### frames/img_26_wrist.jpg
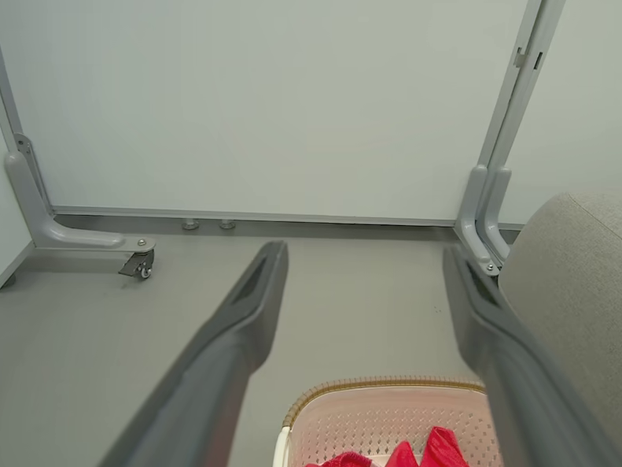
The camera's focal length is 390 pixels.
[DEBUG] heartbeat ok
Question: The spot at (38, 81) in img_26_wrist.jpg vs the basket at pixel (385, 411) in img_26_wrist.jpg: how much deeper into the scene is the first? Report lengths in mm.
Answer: about 238 millimetres

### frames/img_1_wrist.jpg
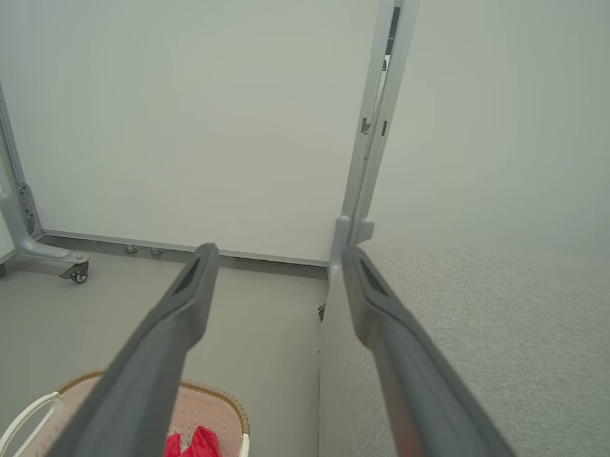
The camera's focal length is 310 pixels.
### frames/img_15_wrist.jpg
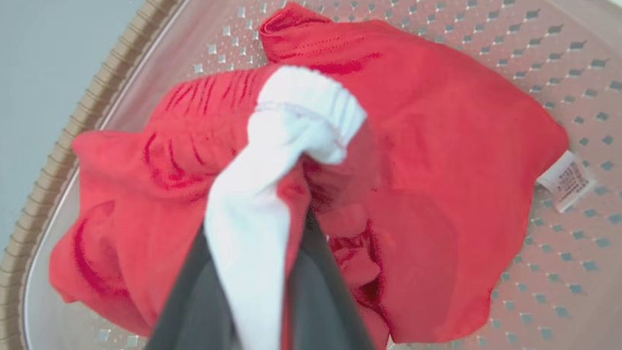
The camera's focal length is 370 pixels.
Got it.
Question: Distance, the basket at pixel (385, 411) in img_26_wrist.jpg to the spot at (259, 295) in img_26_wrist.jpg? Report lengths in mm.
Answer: about 474 millimetres

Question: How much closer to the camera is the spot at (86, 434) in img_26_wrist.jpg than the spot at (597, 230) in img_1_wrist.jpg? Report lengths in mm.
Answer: 359 millimetres

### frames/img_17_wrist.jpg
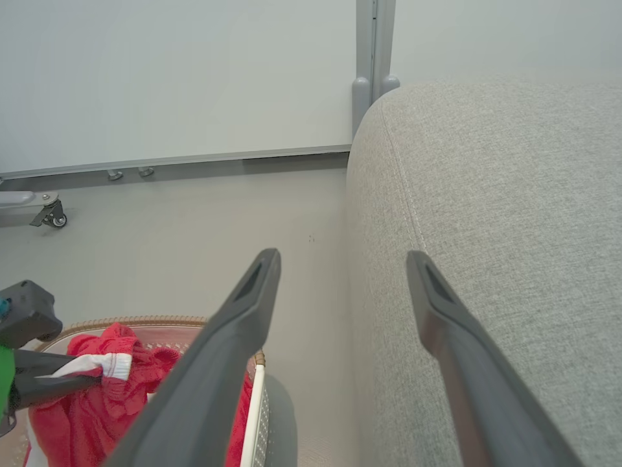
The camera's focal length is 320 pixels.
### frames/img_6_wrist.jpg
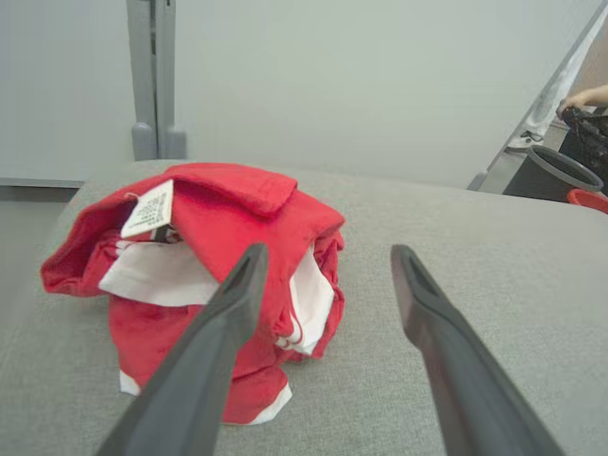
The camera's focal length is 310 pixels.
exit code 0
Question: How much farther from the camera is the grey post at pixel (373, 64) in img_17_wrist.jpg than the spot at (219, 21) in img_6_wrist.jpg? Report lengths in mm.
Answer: 98 millimetres

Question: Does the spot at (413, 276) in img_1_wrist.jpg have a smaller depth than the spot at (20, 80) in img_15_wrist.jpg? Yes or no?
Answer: no

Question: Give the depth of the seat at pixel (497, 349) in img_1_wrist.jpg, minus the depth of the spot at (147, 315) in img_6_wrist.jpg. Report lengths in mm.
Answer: 139 millimetres

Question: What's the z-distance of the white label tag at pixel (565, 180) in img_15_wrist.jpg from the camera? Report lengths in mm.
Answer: about 256 millimetres

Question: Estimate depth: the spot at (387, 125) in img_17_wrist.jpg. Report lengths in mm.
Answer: about 342 millimetres

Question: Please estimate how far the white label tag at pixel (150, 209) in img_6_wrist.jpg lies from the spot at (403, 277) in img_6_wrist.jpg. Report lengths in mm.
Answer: about 134 millimetres

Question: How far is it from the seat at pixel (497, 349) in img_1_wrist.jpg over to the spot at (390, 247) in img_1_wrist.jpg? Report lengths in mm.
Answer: about 229 millimetres

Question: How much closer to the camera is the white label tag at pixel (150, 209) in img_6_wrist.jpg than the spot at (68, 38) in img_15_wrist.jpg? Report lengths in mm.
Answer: 147 millimetres

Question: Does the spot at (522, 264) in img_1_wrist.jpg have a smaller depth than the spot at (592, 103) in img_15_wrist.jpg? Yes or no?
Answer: no

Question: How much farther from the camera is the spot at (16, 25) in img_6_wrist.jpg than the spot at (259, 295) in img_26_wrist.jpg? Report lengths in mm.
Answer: 416 millimetres

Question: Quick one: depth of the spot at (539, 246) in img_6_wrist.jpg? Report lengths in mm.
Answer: about 451 millimetres

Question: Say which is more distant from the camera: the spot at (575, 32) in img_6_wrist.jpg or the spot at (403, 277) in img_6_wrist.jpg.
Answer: the spot at (575, 32) in img_6_wrist.jpg

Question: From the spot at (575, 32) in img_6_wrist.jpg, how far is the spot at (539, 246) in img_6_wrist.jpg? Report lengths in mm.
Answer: about 689 millimetres

